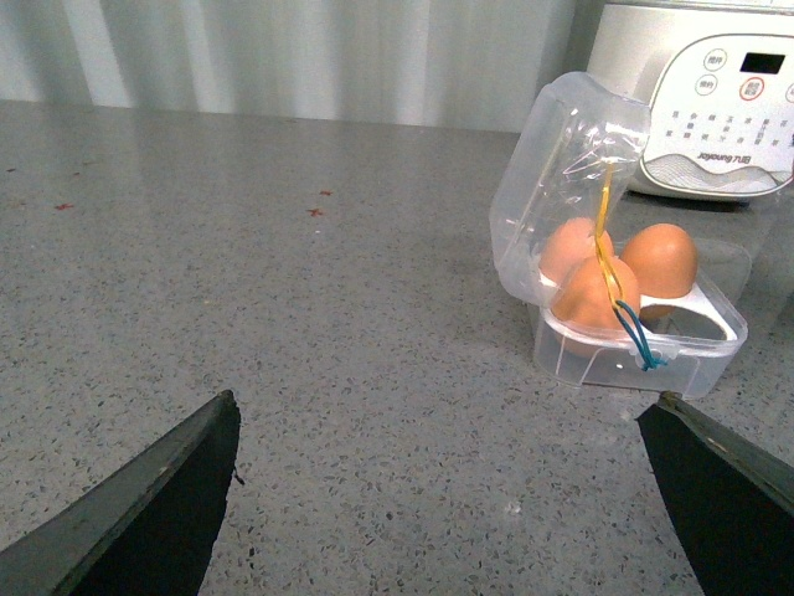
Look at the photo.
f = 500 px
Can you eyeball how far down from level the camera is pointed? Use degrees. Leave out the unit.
32
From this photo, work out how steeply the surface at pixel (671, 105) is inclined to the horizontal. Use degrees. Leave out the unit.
87
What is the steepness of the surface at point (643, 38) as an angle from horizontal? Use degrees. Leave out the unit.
86
